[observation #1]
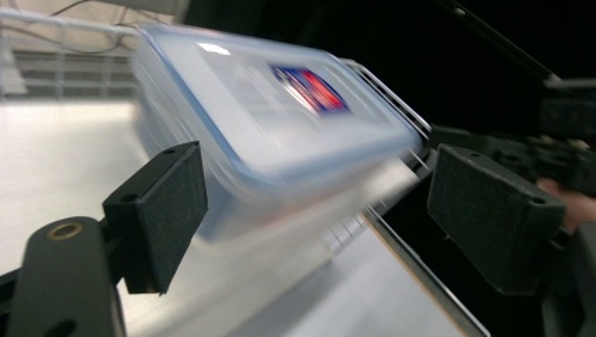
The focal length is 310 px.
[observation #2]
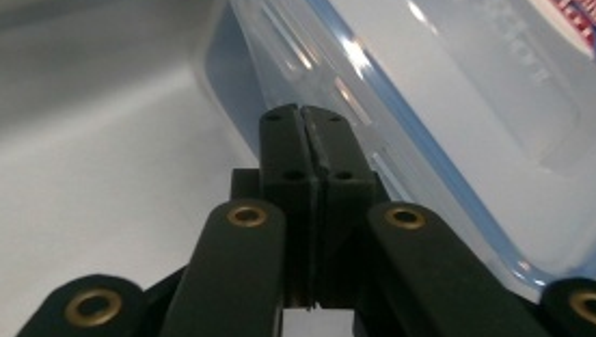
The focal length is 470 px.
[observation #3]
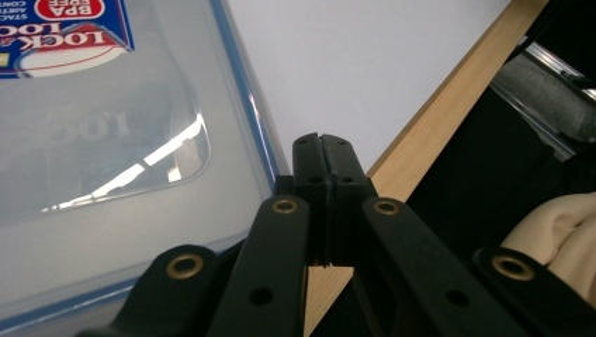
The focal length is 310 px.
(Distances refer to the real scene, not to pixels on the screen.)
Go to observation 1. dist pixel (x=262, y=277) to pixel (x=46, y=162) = 0.292 metres
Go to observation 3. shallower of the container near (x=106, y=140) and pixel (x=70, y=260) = pixel (x=70, y=260)
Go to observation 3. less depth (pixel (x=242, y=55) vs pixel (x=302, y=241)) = pixel (x=302, y=241)
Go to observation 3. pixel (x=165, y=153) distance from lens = 0.160 metres
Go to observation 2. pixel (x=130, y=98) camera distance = 0.148 metres
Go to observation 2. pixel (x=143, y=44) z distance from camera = 0.157 metres
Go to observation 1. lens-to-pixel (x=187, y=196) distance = 0.094 metres
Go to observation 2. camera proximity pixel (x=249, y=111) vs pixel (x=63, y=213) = pixel (x=63, y=213)
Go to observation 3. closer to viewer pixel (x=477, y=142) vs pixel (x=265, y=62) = pixel (x=265, y=62)
